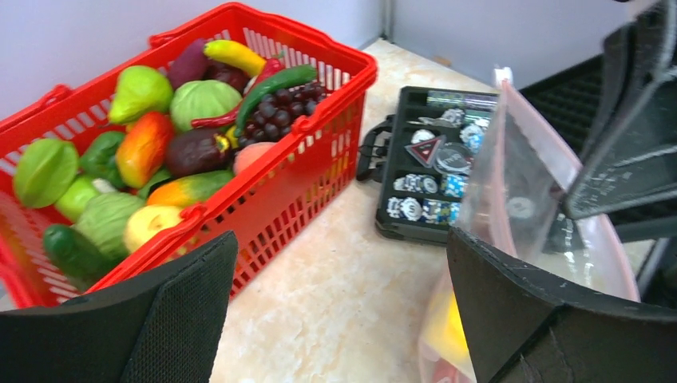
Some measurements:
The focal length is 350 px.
- left or right of the gripper, the red basket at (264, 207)?
- left
- What is the lateral distance, with direction, from the gripper tips to the green pepper at (97, 159)? A rough figure will do.
- 321 mm left
- how much further forward from the fingertips to the green pepper at (97, 159)
A rough figure will do.
- around 236 mm
- How far must I push the gripper forward so the fingertips line up with the red basket? A rough figure will do.
- around 181 mm
